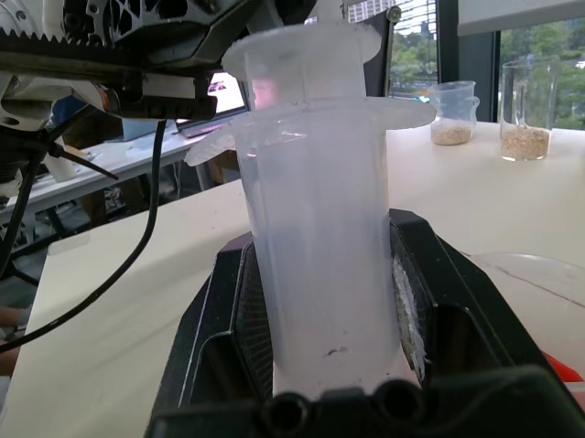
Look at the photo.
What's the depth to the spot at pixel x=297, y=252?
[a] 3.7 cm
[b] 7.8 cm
b
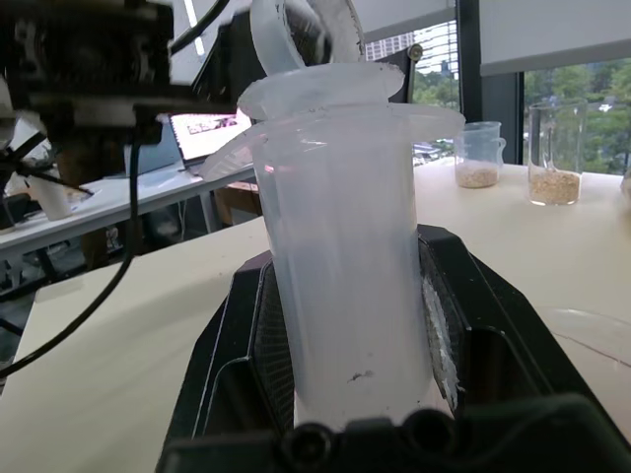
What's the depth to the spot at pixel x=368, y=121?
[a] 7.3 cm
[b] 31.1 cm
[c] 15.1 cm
a
